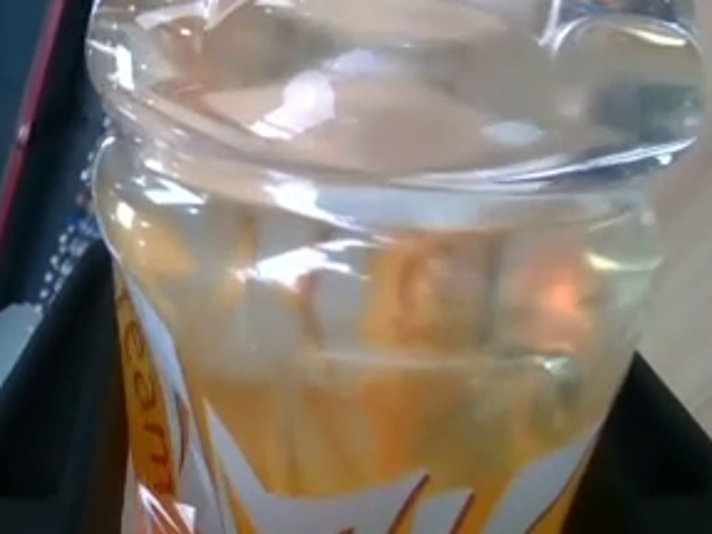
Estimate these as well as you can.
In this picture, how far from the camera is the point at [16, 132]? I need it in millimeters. 1971 mm.
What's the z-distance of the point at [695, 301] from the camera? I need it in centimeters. 31.4 cm.
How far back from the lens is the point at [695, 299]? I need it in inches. 12.4 in.
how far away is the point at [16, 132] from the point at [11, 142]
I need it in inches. 1.8 in.
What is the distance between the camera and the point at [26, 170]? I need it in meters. 1.972 m.
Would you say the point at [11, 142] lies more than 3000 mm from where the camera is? Nope.
